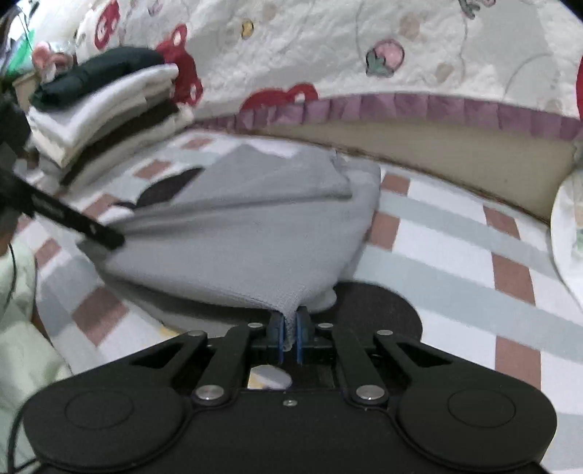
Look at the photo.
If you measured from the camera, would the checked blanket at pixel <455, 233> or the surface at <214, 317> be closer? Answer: the surface at <214, 317>
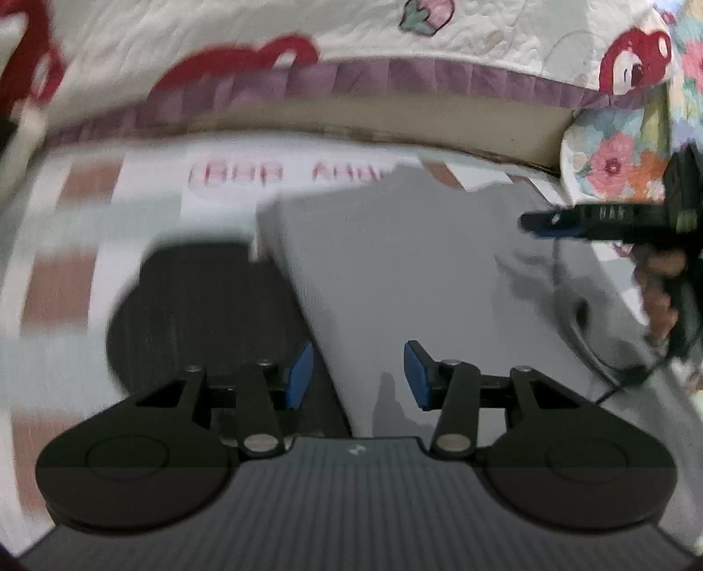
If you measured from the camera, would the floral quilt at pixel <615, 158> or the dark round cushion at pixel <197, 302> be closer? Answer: the dark round cushion
